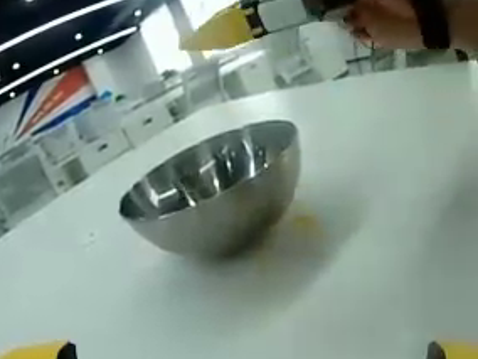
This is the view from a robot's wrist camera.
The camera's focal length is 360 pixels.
Find the depth of the stainless steel bowl. I need it in metres. Number only. Answer: 0.281
How wide is the stainless steel bowl, so I know how far to open the claw, in metres? Number only. Answer: 0.160
